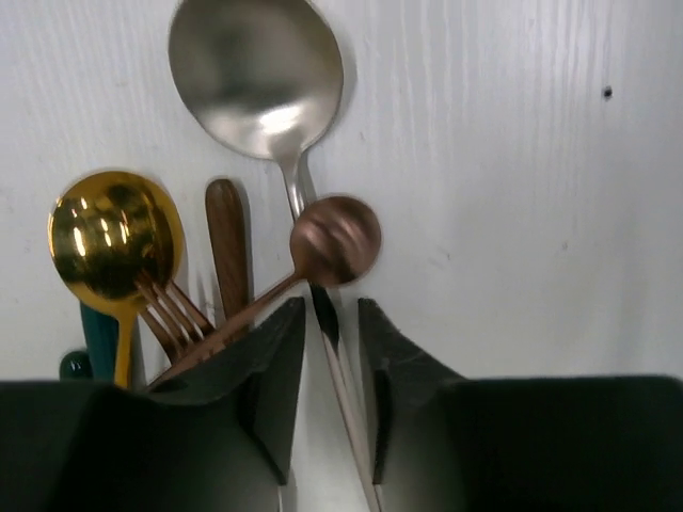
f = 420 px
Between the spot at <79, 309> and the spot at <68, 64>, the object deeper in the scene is the spot at <79, 309>.
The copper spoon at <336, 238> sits 130 millimeters from the camera.
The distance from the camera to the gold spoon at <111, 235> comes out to 134 millimeters.
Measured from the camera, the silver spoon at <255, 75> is 123 millimeters away.
